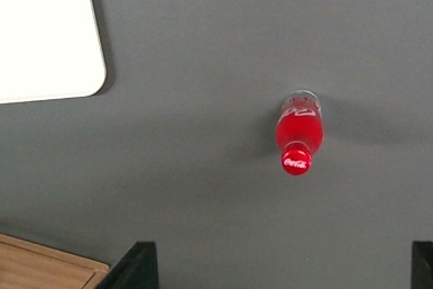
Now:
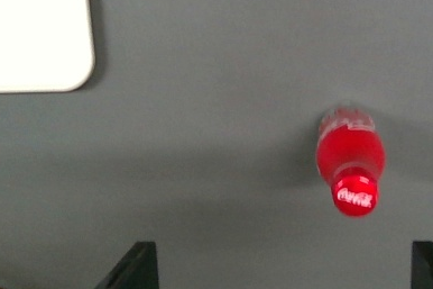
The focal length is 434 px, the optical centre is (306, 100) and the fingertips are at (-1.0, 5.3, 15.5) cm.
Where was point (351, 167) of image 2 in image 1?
[294, 143]
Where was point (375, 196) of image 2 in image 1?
[308, 161]
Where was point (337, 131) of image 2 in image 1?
[288, 116]
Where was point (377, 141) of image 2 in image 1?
[317, 121]
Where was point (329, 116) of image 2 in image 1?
[286, 103]
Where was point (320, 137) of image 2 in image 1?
[279, 119]
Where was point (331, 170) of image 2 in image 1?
[282, 145]
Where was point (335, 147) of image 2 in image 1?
[286, 129]
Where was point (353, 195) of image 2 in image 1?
[294, 162]
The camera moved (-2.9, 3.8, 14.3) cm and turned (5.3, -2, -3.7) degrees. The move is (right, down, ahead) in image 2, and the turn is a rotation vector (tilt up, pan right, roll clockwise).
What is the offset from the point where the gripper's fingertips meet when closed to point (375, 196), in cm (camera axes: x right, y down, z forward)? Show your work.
In image 1: (308, 161)
Lens distortion: small
With the camera's turn undone = (308, 161) rotated by (-5.3, 2, 3.7) degrees = (318, 203)
Parallax in x = 318 - 375 = -57 px
Pixels from centre = 318 - 306 = 12 px
Depth = (focal length · move right - pixels from centre · move ahead) / parallax = (434 · (-2.9) - 12 · 14.3) / (-57) = (-1258.6 - 171.6) / (-57) = -1430.2 / (-57) = 25.1 cm
Right of the camera = (x - centre x) · depth / focal length = (375 - 306) · 25.1 / 434 = 4.0 cm
Down from the camera = (y - centre y) · depth / focal length = (196 - 100) · 25.1 / 434 = 5.6 cm
From the fingertips = (right, down, depth) - fingertips = (4.0, 5.6, 25.1) - (-1.0, 5.3, 15.5) = (5.0, 0.3, 9.6) cm
If I closed now, would that point be between the fingertips? no
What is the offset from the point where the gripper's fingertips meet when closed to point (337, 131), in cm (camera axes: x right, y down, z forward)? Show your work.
In image 1: (288, 116)
Lens distortion: small
With the camera's turn undone = (288, 116) rotated by (-5.3, 2, 3.7) degrees = (301, 156)
Parallax in x = 301 - 337 = -36 px
Pixels from centre = 301 - 306 = -5 px
Depth = (focal length · move right - pixels from centre · move ahead) / parallax = (434 · (-2.9) - (-5) · 14.3) / (-36) = (-1258.6 - (-71.5)) / (-36) = -1187.1 / (-36) = 33.0 cm
Right of the camera = (x - centre x) · depth / focal length = (337 - 306) · 33.0 / 434 = 2.4 cm
Down from the camera = (y - centre y) · depth / focal length = (131 - 100) · 33.0 / 434 = 2.4 cm
From the fingertips = (right, down, depth) - fingertips = (2.4, 2.4, 33.0) - (-1.0, 5.3, 15.5) = (3.4, -2.9, 17.5) cm
If I closed now, would that point be between the fingertips? no
